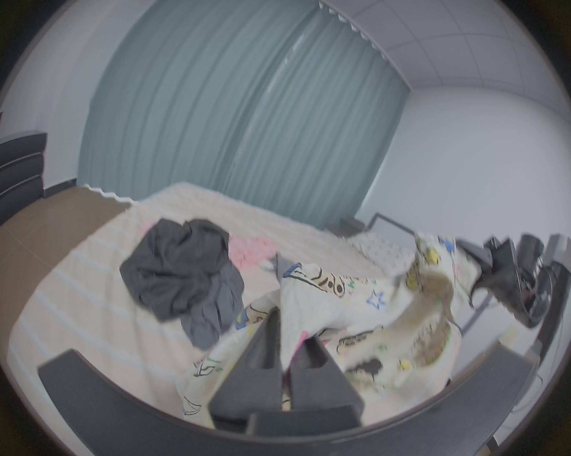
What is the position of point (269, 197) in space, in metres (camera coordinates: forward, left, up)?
(1.535, 0.145, 0.305)

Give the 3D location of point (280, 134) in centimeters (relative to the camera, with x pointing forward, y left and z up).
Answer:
(129.6, 3.6, 86.7)

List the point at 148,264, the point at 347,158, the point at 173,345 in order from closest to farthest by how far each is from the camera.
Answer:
the point at 173,345 → the point at 148,264 → the point at 347,158

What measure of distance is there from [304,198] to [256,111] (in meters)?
0.987

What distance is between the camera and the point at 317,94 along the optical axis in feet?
3.935

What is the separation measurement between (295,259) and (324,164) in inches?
49.55

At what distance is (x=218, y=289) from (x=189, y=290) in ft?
0.209

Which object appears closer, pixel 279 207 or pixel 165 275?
pixel 165 275

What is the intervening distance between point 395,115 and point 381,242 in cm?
175.6

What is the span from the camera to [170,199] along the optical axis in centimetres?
65.6

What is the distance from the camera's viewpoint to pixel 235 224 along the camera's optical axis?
0.747 metres

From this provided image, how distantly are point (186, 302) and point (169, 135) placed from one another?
1.459 metres

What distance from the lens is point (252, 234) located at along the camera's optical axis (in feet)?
2.360

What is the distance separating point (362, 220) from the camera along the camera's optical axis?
188.1cm

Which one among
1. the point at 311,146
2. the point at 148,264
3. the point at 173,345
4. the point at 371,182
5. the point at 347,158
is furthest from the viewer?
the point at 371,182

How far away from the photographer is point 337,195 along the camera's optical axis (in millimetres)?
1786

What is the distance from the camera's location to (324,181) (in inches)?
65.05

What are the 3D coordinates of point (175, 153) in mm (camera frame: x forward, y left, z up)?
(1091, 948, 653)

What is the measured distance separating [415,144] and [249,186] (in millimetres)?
2004

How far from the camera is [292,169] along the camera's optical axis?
148.0cm

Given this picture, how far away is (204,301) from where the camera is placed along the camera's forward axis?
0.246 meters

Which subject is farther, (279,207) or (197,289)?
(279,207)

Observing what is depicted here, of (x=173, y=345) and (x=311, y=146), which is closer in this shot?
(x=173, y=345)
